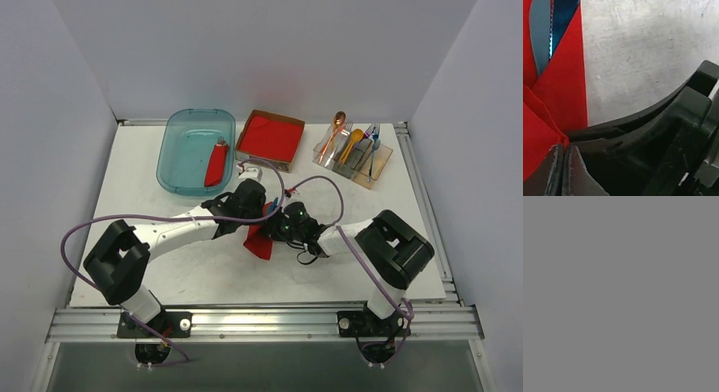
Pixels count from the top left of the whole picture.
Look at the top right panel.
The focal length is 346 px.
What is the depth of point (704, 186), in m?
0.126
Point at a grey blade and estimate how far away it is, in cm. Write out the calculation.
Location: (540, 17)
Edges: (530, 26), (551, 26)
Size in pixels = 551 - 530 = 21 px
True size ≈ 1.4 cm
Depth = focal length × true size / size in pixels = 346 × 1.4 / 21 = 23.1 cm
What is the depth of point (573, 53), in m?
0.230
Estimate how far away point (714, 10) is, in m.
0.266
